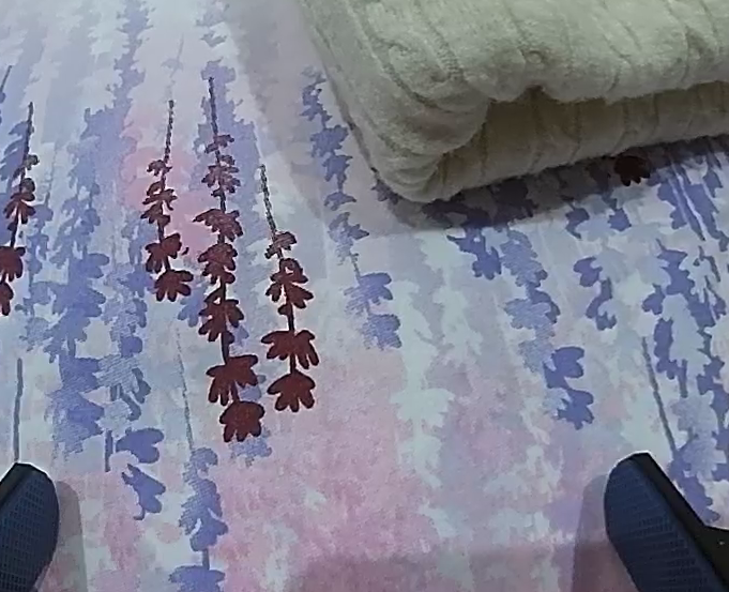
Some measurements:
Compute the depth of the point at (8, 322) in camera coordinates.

It's about 12.6 cm away.

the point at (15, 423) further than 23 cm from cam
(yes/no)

no

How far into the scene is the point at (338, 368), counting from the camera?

It's about 12.6 cm away.

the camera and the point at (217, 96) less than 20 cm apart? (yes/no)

yes

